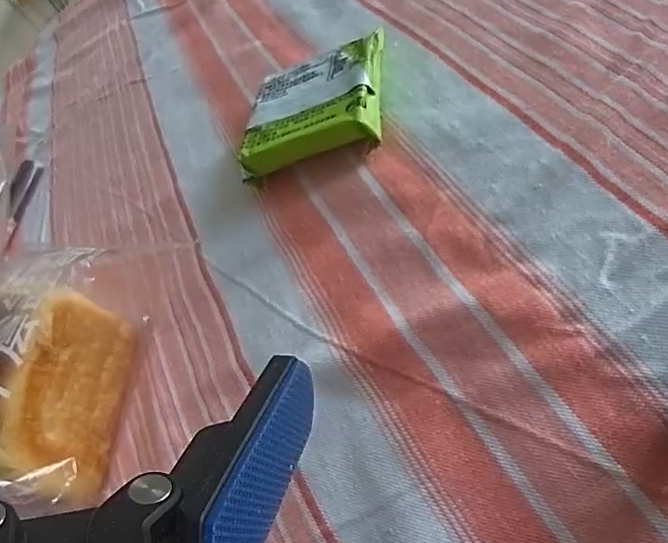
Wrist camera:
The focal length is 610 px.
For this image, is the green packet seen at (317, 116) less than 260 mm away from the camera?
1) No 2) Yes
2) Yes
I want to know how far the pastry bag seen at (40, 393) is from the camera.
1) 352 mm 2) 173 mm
2) 173 mm
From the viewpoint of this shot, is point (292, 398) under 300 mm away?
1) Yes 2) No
1) Yes
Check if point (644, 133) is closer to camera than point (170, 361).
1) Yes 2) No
1) Yes
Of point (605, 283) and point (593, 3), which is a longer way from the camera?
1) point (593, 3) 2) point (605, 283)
1) point (593, 3)
